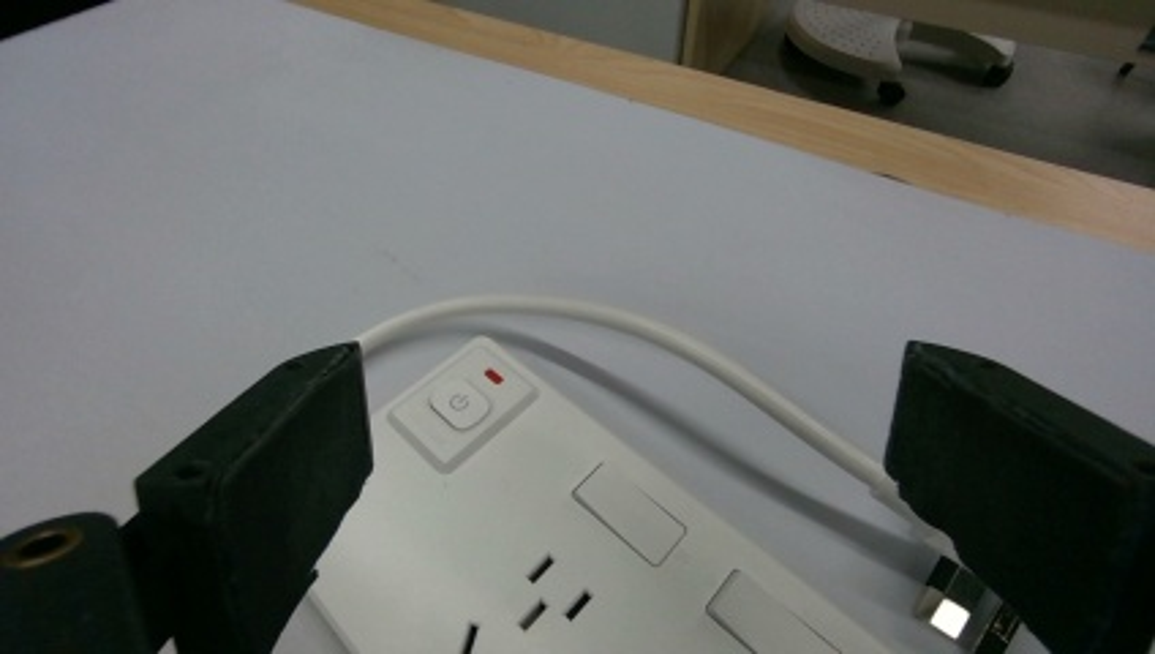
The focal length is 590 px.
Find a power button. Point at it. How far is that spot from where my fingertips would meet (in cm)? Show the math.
Where the fingertips would meet: pixel (623, 361), depth: about 11.2 cm
Power button: pixel (459, 401), depth: about 17.6 cm
Forward = object depth - fingertip depth = 17.6 - 11.2 = 6.4 cm
Right of the fingertips: about -4.4 cm
Down from the fingertips: about 1.6 cm
Distance = sqrt(forward^2 + right^2 + down^2) = sqrt(6.4^2 + (-4.4)^2 + 1.6^2) = 7.9 cm
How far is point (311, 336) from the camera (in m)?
0.228
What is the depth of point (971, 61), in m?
1.618
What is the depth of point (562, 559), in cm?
14.7
